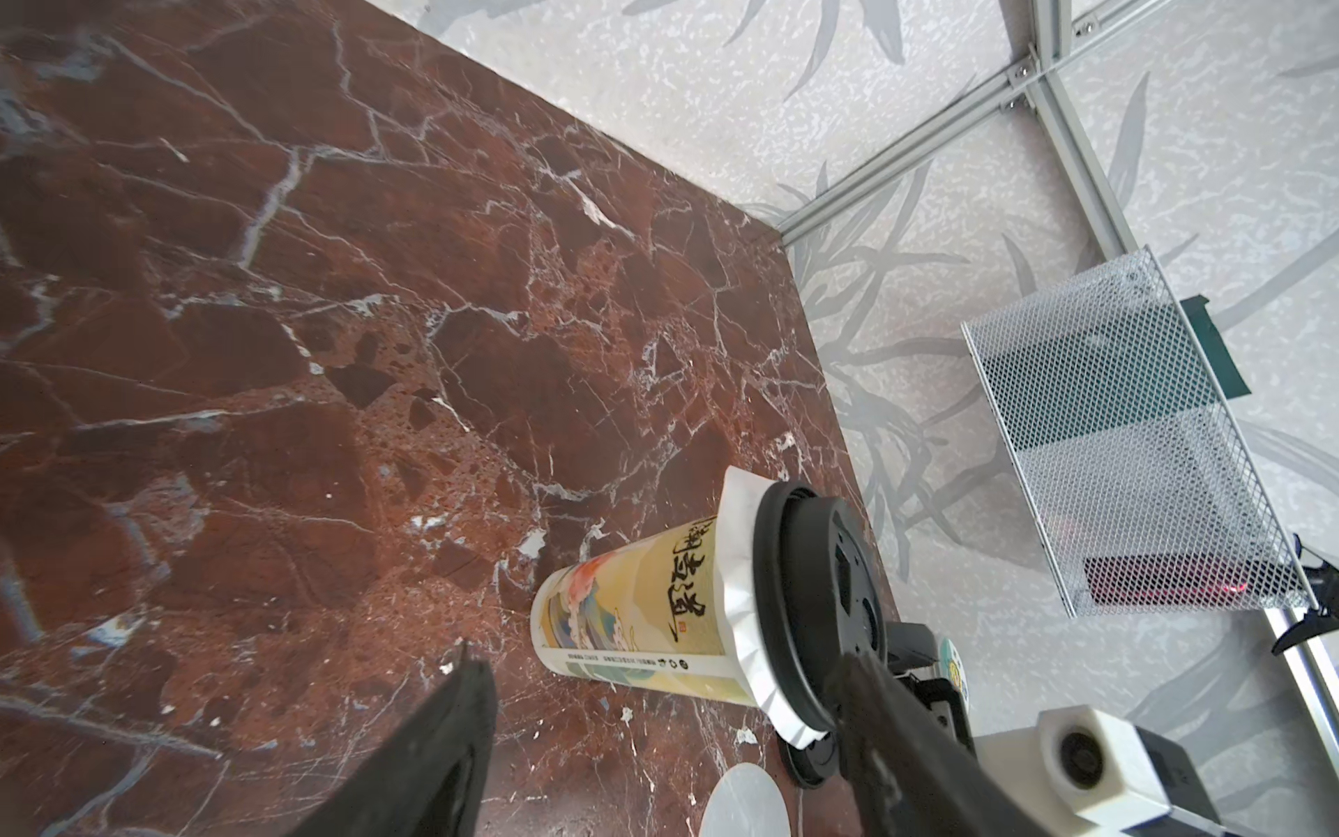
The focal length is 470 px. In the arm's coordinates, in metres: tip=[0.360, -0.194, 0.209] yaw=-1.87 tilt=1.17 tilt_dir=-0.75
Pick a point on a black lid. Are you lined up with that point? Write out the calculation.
Black lid: at (820, 614)
Spot straight below the gripper: (363, 692)
Gap right in the image ≈ 0.085 m
Gap up in the image ≈ 0.021 m
Image right, in the arm's axes = (cos(yaw), sin(yaw)) = (cos(-1.87), sin(-1.87)) = (-0.295, -0.956)
Image up, in the arm's axes = (-sin(yaw), cos(yaw)) = (0.956, -0.295)
Move = gap right × image right + gap up × image up = 0.085 × (-0.295, -0.956) + 0.021 × (0.956, -0.295) = (-0.005, -0.087) m
Goal = tip + move = (0.360, -0.194) + (-0.005, -0.087) = (0.355, -0.281) m
Distance to move = √((-0.005)² + (-0.087)²) = 0.087 m
Lined up (within 0.02 m)? 0.087 ≥ 0.02, so no
